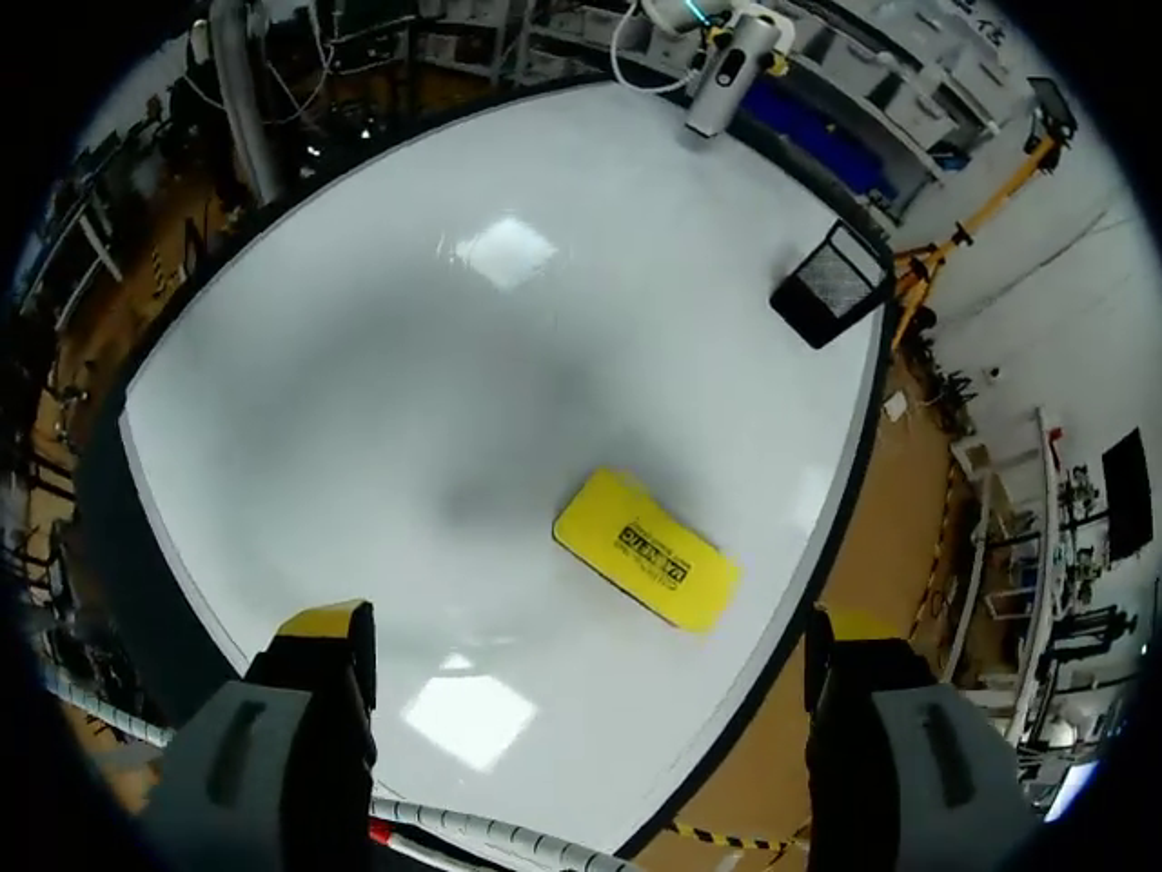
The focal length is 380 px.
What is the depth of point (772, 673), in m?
0.223
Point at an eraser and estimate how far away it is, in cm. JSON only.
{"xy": [647, 545], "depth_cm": 20.4}
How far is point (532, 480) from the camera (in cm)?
22.8
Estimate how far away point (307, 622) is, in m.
0.066
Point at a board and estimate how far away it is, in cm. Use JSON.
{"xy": [452, 362], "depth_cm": 23.9}
